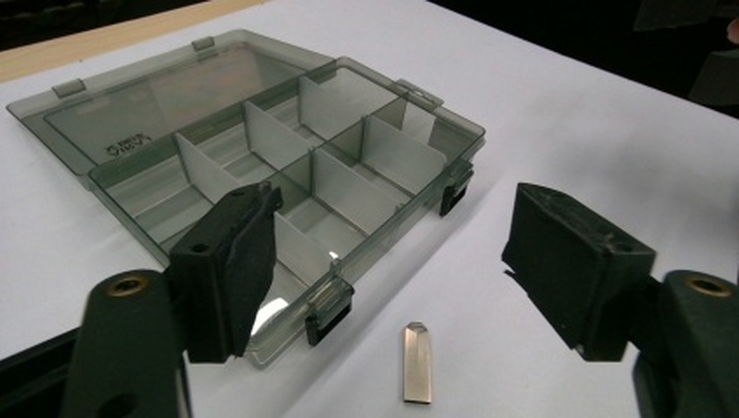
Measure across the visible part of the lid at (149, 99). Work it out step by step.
True size ≈ 19.8 cm
Edges: (43, 140), (292, 45)
Size in pixels = √((292 − 43)² + (140 − 45)²) = 267 px
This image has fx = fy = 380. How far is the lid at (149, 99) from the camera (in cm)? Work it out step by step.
Distance = focal length × true size ÷ size in pixels = 380 × 19.8 ÷ 267 = 28.2 cm
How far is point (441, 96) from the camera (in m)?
0.353
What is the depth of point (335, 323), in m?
0.187
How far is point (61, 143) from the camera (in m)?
0.240
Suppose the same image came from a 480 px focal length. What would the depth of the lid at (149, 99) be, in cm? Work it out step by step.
Distance = focal length × true size ÷ size in pixels = 480 × 19.8 ÷ 267 = 35.6 cm
